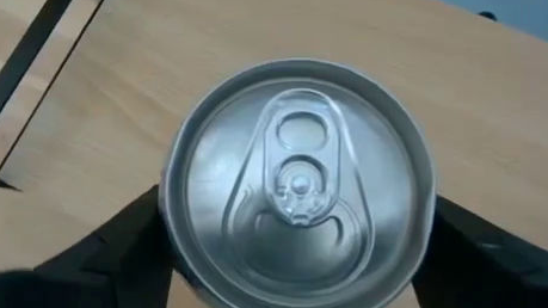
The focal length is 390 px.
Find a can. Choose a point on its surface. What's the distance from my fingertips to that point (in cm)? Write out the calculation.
Where the fingertips would meet: at (288, 206), depth ≈ 10.9 cm
Can: at (299, 195), depth ≈ 8.1 cm
Ahead = object depth - fingertip depth = 8.1 - 10.9 = -2.8 cm
Right of the fingertips ≈ -0.1 cm
Down from the fingertips ≈ -0.7 cm
Straight-line distance = √(ahead² + right² + down²) = √((-2.8)² + (-0.1)² + (-0.7)²) = 2.9 cm
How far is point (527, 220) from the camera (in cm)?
19.3
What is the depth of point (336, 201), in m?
0.082
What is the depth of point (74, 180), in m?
0.200
